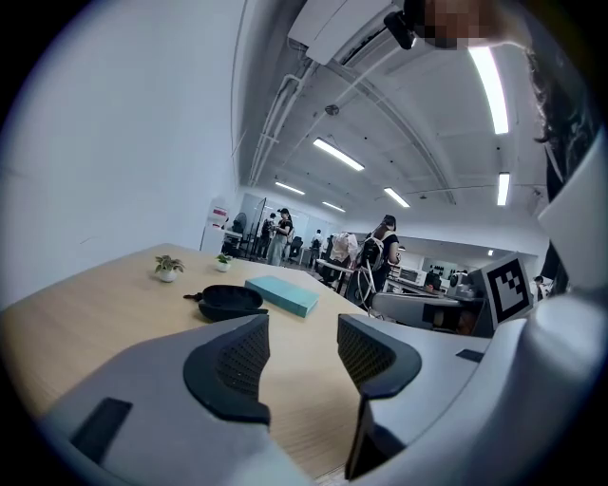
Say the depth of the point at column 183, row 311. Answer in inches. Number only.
10.2

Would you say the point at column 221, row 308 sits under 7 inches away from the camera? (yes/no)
no

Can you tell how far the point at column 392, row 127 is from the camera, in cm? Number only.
217.8

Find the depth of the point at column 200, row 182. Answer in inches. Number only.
48.7

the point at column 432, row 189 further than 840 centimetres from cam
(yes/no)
no

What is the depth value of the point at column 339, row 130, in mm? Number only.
2811

